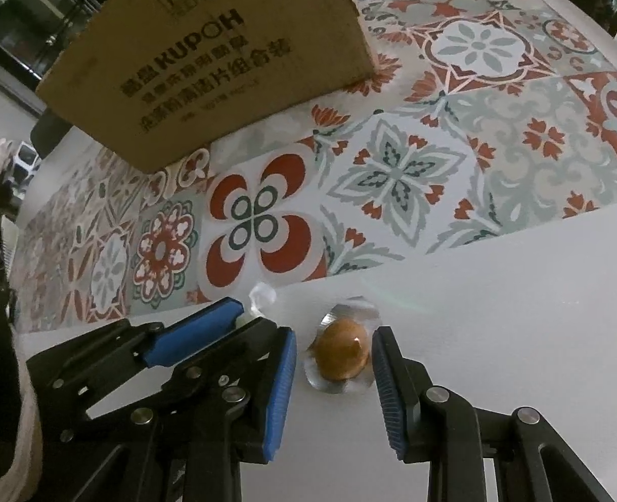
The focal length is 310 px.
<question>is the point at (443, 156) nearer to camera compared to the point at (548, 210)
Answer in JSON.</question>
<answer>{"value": false}</answer>
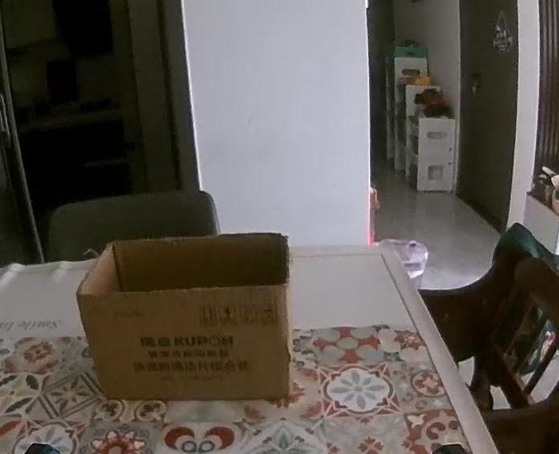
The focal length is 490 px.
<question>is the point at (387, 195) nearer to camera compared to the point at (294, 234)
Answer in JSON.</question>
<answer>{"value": false}</answer>
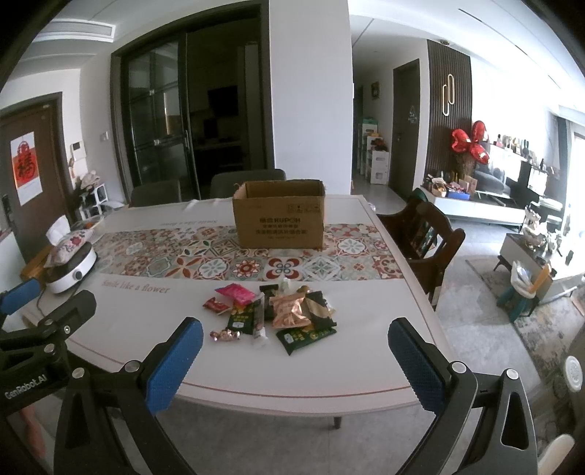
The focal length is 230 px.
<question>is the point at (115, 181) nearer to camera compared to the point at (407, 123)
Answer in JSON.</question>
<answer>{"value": true}</answer>
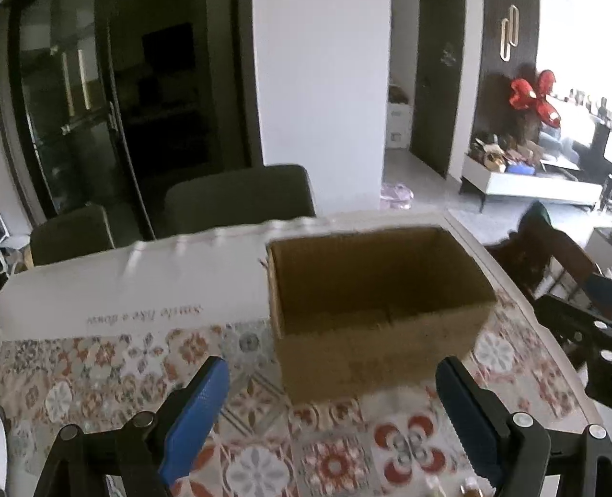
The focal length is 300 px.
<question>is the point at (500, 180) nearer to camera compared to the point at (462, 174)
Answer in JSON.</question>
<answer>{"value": true}</answer>
